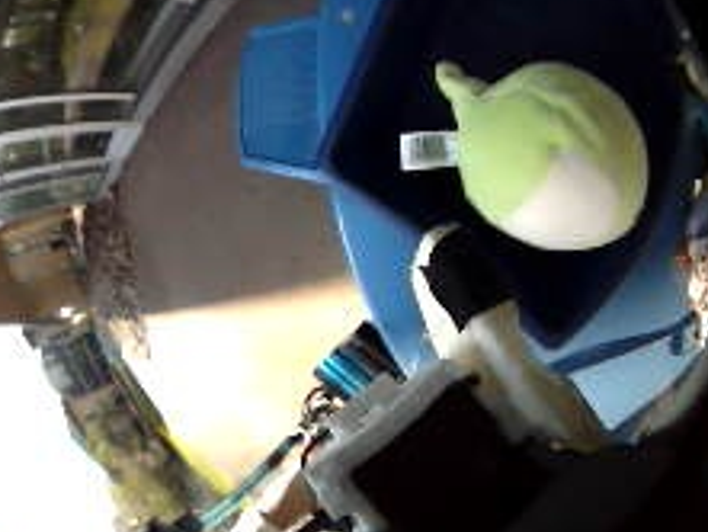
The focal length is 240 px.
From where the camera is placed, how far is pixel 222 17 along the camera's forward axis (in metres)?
0.847

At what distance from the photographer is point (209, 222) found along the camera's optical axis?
1566 millimetres

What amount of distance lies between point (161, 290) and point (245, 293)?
5.999 feet

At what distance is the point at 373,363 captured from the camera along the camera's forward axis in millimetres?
426

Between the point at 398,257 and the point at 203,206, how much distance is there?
5.762ft

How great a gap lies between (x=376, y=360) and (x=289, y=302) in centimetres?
113.6

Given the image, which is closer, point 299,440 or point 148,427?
point 299,440

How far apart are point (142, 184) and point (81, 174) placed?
3.666ft

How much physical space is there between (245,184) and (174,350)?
10.586ft

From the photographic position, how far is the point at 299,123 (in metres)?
0.575

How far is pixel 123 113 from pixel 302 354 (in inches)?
102.83

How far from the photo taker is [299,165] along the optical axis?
2.046ft

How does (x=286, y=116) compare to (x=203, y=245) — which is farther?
(x=203, y=245)

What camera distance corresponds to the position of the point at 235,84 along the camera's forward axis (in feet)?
3.400

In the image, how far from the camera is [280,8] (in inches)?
29.95

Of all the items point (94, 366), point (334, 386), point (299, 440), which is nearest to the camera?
point (334, 386)

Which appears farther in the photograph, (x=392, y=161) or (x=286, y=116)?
(x=286, y=116)

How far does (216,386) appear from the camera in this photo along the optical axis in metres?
2.628

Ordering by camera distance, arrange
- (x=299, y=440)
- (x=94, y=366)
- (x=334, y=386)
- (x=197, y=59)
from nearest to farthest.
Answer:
(x=334, y=386) < (x=299, y=440) < (x=197, y=59) < (x=94, y=366)

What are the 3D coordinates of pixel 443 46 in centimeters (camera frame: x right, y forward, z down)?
(9.8, 16.9, -19.3)

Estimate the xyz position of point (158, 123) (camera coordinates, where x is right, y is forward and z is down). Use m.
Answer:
(-1.697, 1.461, -1.256)

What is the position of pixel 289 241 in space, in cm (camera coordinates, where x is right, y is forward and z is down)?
(-34.5, 130.0, -12.8)

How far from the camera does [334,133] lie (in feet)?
0.528
